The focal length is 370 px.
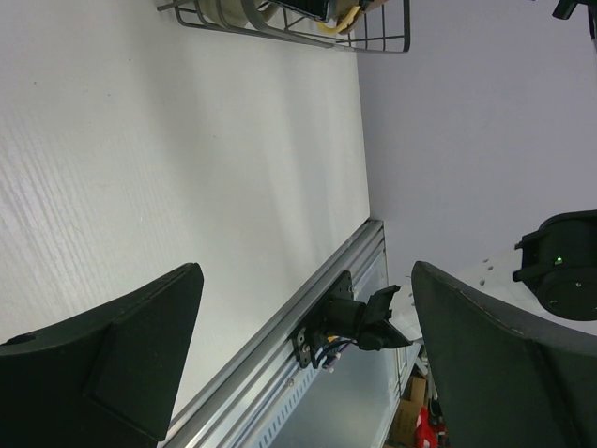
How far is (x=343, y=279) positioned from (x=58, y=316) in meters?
0.472

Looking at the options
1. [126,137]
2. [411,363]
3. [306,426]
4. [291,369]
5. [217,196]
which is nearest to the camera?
[126,137]

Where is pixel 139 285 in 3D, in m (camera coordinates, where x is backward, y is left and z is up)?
(-0.319, 0.138, -0.053)

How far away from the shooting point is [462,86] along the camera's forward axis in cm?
65.8

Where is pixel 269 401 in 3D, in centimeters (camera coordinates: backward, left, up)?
(-50.2, 3.9, -24.4)

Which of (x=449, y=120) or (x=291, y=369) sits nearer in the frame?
(x=291, y=369)

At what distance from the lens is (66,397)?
68 mm

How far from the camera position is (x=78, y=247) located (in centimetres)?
27.2

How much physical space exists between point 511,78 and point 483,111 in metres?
0.066

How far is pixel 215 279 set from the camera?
399 millimetres

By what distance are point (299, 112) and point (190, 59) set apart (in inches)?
7.90

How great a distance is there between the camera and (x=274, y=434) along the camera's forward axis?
519mm

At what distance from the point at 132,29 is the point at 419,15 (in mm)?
541

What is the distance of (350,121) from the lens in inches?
26.34

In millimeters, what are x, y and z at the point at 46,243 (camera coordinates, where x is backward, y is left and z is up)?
(-254, 175, -14)

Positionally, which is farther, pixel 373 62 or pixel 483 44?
pixel 373 62

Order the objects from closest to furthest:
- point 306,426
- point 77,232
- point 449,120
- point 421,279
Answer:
point 421,279, point 77,232, point 306,426, point 449,120

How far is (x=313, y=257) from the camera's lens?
586 mm

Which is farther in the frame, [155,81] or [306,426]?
[306,426]

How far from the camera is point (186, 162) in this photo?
0.353 m

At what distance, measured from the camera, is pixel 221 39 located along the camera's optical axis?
1.251 feet

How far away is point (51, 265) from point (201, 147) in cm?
17.1

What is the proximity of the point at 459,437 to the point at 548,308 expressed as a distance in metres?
0.319
